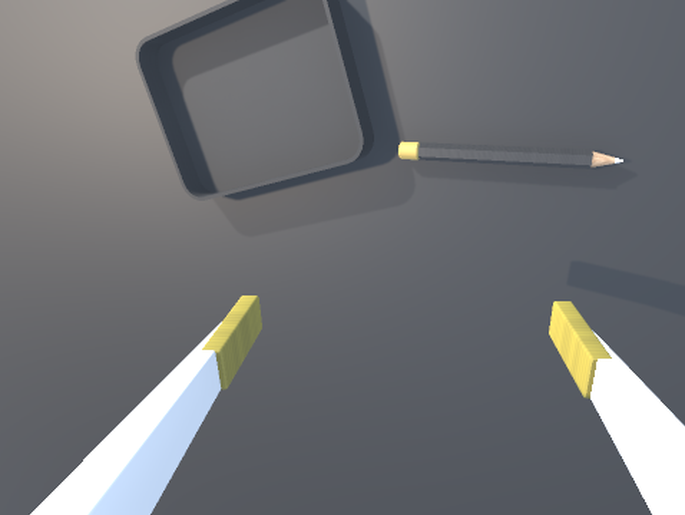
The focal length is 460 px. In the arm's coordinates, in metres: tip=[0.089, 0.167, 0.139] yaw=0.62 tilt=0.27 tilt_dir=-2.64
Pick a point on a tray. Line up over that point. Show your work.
Tray: at (255, 93)
Where the gripper would land: (457, 230)
Offset right in the image ~ -0.122 m
Offset up in the image ~ 0.072 m
Image right, in the arm's axes = (cos(yaw), sin(yaw)) = (cos(0.62), sin(0.62)) = (0.814, 0.581)
Image up, in the arm's axes = (-sin(yaw), cos(yaw)) = (-0.581, 0.814)
Move = offset right * image right + offset up * image up = -0.122 * (0.814, 0.581) + 0.072 * (-0.581, 0.814) = (-0.141, -0.012) m
New position = tip + move = (0.089, 0.167) + (-0.141, -0.012) = (-0.052, 0.155) m
Length of the move = sqrt((-0.141)**2 + (-0.012)**2) = 0.142 m
Lined up to begin with (within 0.02 m)? 0.142 >= 0.02, so no
